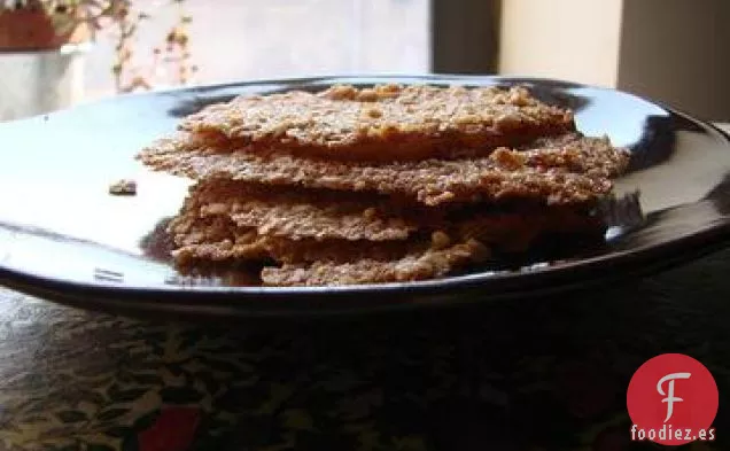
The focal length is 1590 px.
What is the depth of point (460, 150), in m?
0.340
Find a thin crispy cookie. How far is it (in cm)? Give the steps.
Position in the image: (414, 179)
Endpoints: (139, 155), (618, 172)
Span in pixels = √((618 − 139)² + (172 − 155)²) = 479 px
True span ≈ 9.9 cm
Depth = focal length × true span / span in pixels = 1590 × 9.9 / 479 = 32.9 cm
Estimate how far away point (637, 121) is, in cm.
40.7
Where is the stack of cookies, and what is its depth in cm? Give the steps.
Position in the image: (380, 181)
Endpoints: (142, 161), (624, 168)
Span in pixels = √((624 − 142)² + (168 − 161)²) = 482 px
True span ≈ 10.0 cm
Depth = focal length × true span / span in pixels = 1590 × 10.0 / 482 = 33.0 cm
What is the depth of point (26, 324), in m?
0.340
